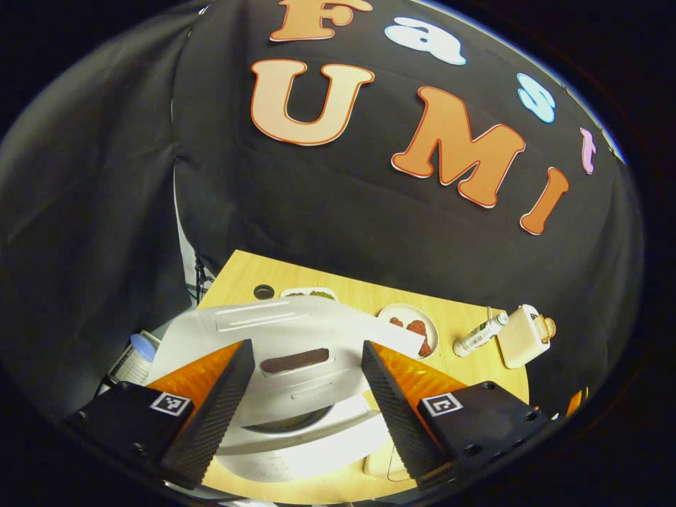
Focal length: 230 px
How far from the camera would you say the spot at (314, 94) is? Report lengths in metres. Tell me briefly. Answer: The depth of the spot at (314, 94) is 0.410 m.
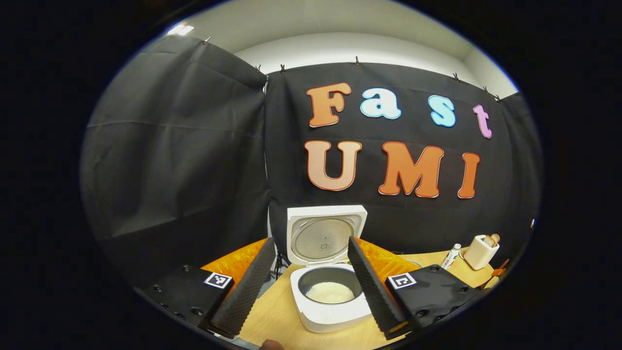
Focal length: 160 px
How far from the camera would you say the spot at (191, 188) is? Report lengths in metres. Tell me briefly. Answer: The depth of the spot at (191, 188) is 0.491 m.
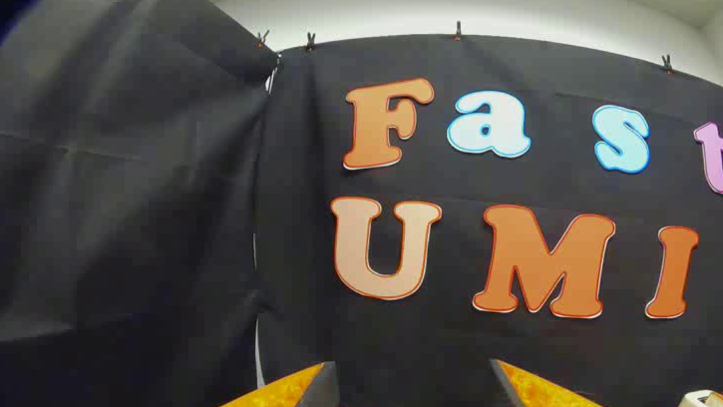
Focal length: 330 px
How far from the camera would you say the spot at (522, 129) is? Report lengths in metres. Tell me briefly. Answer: The depth of the spot at (522, 129) is 0.762 m.
